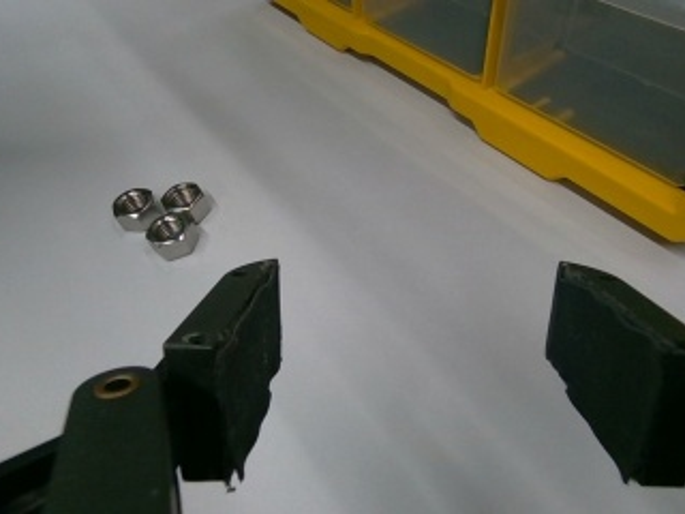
**Any idea how far the nuts @ [174, 240] is from the spot at pixel [300, 31]?**
232 mm

**Do you think the spot at pixel [217, 493] or the spot at pixel [155, 56] is closer to the camera?**
The spot at pixel [217, 493]

**How much farther from the camera is the spot at pixel [300, 31] than the nuts @ [174, 240]?**
145 mm

**Taking the spot at pixel [225, 465] as the reference, how far behind it is the spot at pixel [636, 157] in depth?**
136 mm

